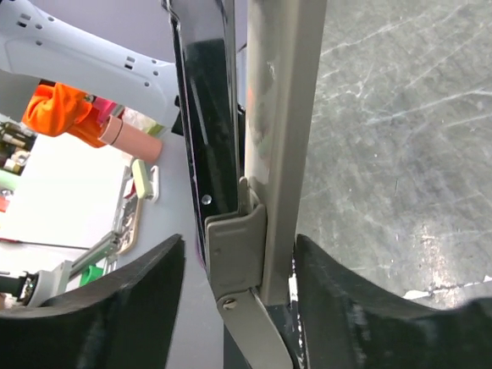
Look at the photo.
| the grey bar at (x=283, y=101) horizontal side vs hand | right |
